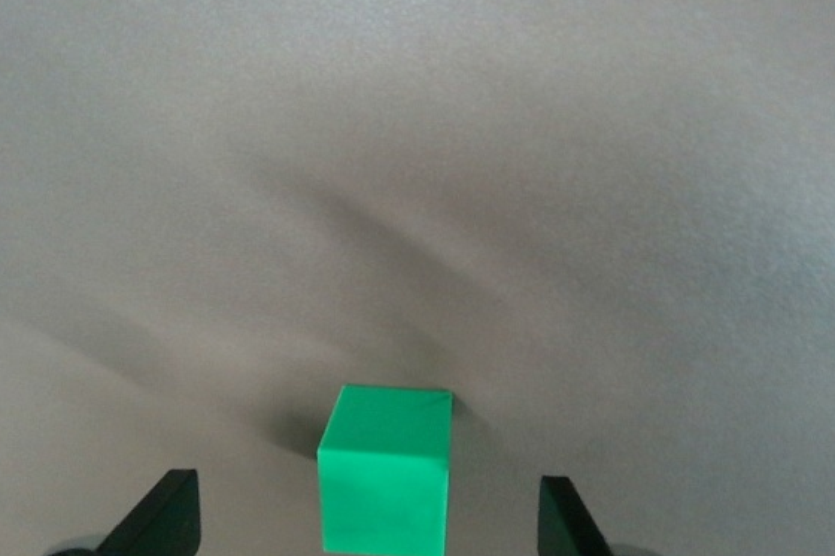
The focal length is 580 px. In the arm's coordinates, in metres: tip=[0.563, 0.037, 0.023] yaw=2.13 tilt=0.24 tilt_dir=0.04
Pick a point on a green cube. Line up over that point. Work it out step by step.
Green cube: pixel (386, 473)
Going straight down, the gripper lands at: (369, 510)
Error right in the image ≈ 0.008 m
Error up in the image ≈ 0.024 m
Image right, in the arm's axes = (cos(yaw), sin(yaw)) = (cos(2.13), sin(2.13)) = (-0.531, 0.848)
Image up, in the arm's axes = (-sin(yaw), cos(yaw)) = (-0.848, -0.531)
Move = error right × image right + error up × image up = 0.008 × (-0.531, 0.848) + 0.024 × (-0.848, -0.531) = (-0.025, -0.006) m
Goal = tip + move = (0.563, 0.037) + (-0.025, -0.006) = (0.538, 0.031) m
Length of the move = √((-0.025)² + (-0.006)²) = 0.026 m
Lined up before the move (within 0.02 m)? 0.026 ≥ 0.02, so no
